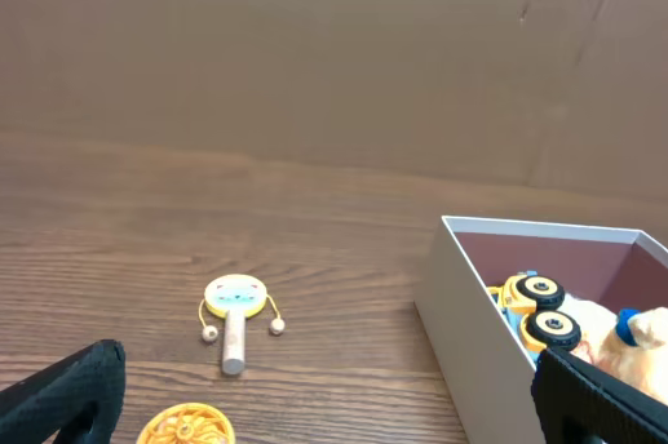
> If detections are sorted by top-left-origin y in ascending order, which comes first, the round yellow lattice toy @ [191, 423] or the wooden handle?
The wooden handle
> To get the round yellow lattice toy out of the picture by the shortest sideways route, do I slide it right or left?
Left
